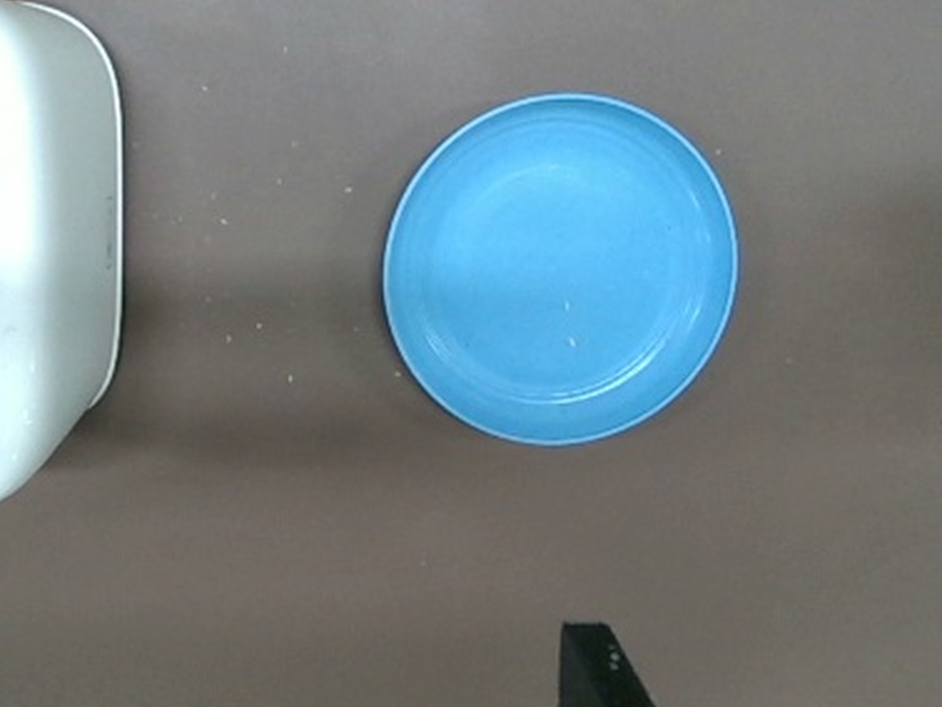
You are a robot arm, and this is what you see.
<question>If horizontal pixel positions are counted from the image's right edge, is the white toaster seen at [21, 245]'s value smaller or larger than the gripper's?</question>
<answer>Larger</answer>
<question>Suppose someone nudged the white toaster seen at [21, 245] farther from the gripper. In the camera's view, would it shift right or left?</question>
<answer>Left</answer>
